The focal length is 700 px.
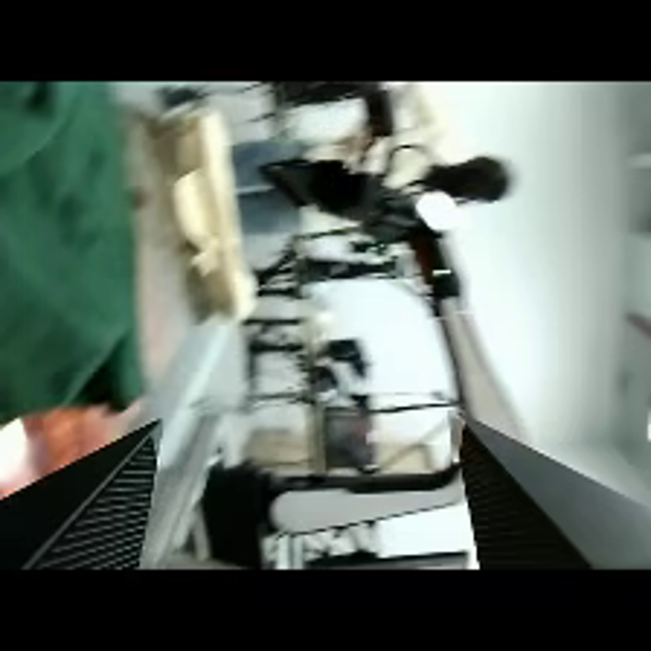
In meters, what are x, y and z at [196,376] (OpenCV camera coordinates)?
(-0.142, 0.053, 0.926)

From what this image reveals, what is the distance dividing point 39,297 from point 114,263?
140 millimetres

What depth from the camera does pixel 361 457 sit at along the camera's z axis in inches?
127.91

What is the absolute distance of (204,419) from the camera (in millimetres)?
974

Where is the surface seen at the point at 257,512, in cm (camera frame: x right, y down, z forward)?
(-5.6, 21.3, 84.5)

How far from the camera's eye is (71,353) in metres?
0.49

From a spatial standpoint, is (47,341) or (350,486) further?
(350,486)

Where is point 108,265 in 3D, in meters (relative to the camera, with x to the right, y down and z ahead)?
(-0.161, -0.059, 0.577)

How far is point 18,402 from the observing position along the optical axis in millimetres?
432

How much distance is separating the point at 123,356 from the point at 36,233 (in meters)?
0.16

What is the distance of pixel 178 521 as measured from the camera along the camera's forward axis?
0.76 metres

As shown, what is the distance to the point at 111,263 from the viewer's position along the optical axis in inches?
23.01

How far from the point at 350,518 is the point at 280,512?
84 mm

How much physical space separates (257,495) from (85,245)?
422mm

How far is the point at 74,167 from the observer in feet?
1.69

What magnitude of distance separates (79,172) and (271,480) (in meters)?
0.47

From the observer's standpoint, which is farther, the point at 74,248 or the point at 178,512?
the point at 178,512

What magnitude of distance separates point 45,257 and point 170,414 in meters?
0.37

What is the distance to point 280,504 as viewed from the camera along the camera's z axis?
2.729 ft

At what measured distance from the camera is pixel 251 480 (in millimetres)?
856
